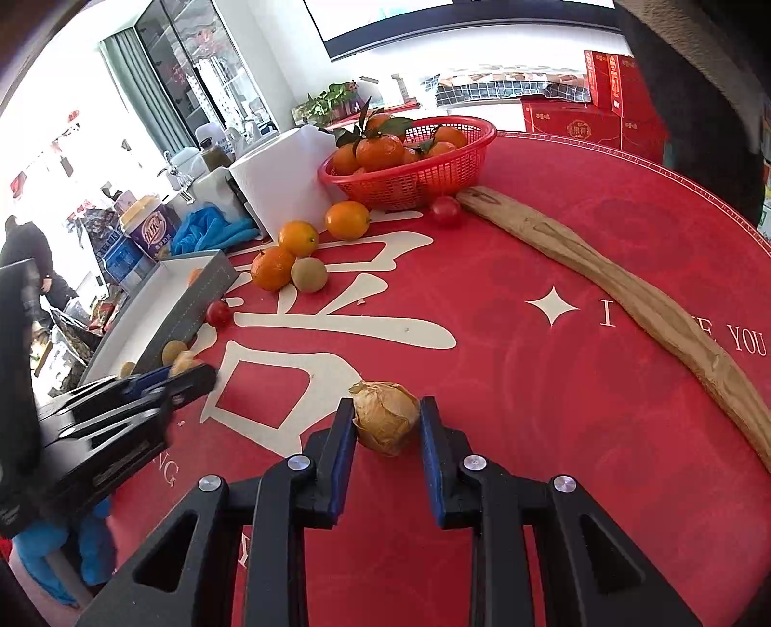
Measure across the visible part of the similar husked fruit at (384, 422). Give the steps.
Real size: about 2.9 cm
Opposite edges: (384, 381), (384, 455)
Size in pixels = 455 - 381 = 74 px
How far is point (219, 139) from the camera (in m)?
0.264
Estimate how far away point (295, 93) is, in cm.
155.3
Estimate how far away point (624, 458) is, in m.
0.085
